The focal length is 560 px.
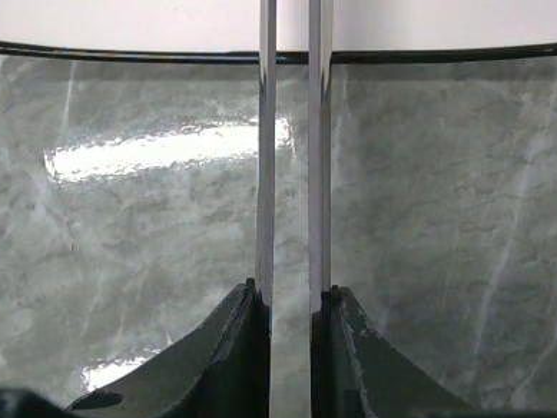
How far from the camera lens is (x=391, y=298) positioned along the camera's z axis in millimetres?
207

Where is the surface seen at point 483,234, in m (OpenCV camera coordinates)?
(0.076, 0.009, 0.204)

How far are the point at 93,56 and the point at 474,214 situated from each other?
0.481 ft

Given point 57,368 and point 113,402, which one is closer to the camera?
point 113,402

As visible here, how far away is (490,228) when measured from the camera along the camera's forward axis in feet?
0.667

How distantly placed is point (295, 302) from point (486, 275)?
0.236 ft

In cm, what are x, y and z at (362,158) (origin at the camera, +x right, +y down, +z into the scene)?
(3.2, -1.9, 20.9)

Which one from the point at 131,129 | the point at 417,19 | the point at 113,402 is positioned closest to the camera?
the point at 113,402

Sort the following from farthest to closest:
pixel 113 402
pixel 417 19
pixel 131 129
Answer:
pixel 131 129, pixel 417 19, pixel 113 402

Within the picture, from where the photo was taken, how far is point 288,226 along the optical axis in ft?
0.693

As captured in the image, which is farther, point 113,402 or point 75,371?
point 75,371

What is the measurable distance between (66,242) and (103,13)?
85 millimetres

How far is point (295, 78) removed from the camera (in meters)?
0.212

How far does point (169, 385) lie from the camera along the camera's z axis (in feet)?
0.266

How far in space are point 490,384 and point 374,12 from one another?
5.58 inches

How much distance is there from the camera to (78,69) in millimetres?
220

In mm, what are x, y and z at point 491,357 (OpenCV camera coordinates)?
(80, 56, 202)

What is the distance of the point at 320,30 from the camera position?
0.184 m

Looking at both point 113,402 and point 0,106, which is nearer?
point 113,402

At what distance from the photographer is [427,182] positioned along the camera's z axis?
20.6 cm

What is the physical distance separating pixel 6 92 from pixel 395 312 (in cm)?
17.0

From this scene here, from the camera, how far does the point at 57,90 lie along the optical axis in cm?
22.1
